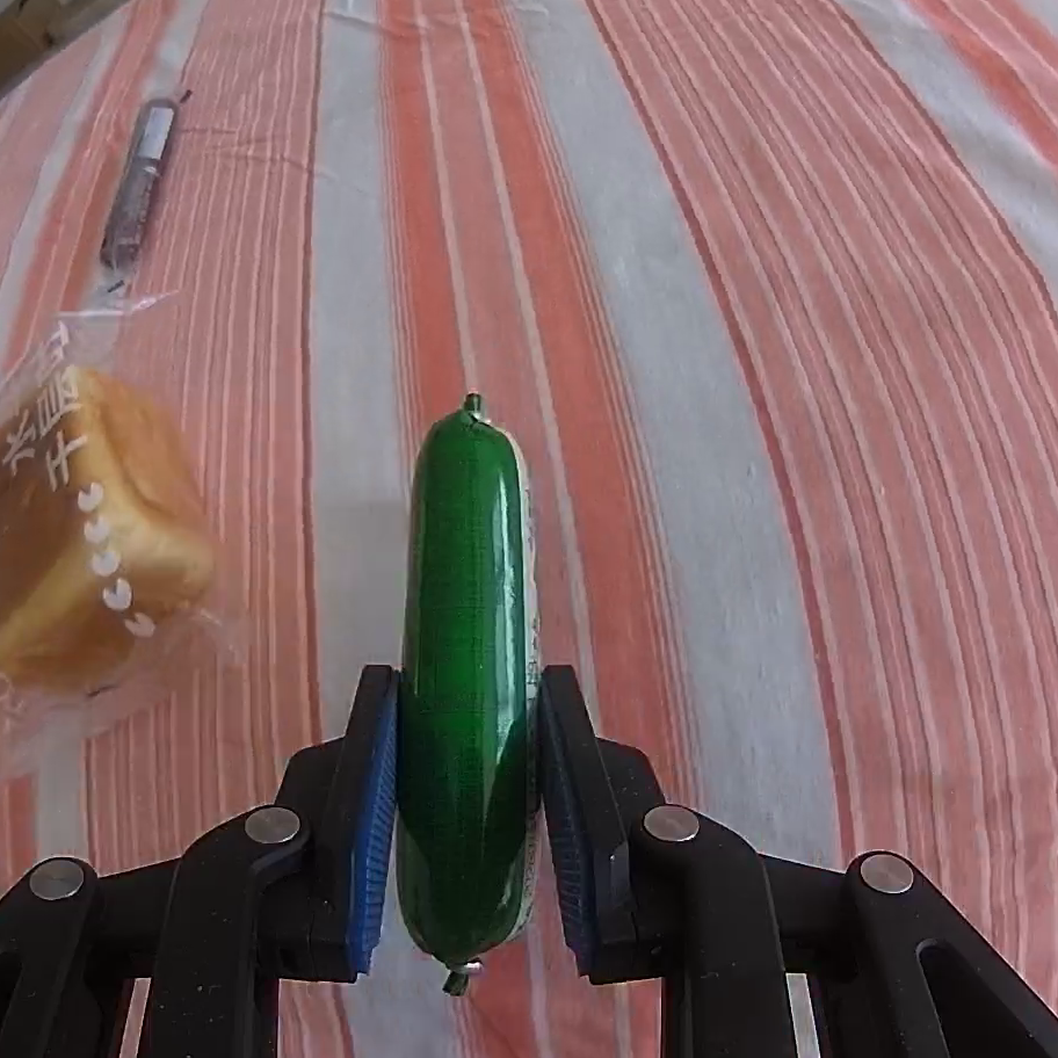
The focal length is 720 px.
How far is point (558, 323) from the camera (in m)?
0.170
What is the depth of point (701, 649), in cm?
13.4
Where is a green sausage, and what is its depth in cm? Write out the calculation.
Pixel: (470, 665)
Edges: (398, 691), (537, 694)
Span in the image = √((537 - 398)² + (694 - 691)²) = 139 px
Physical span ≈ 2.1 cm
Distance from the camera = focal length · physical span / span in the image = 720 · 2.1 / 139 = 10.9 cm
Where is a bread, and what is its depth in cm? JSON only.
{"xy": [75, 537], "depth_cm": 14.4}
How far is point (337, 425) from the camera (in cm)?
18.4
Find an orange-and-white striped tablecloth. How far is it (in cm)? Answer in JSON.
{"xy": [876, 317], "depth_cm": 14.0}
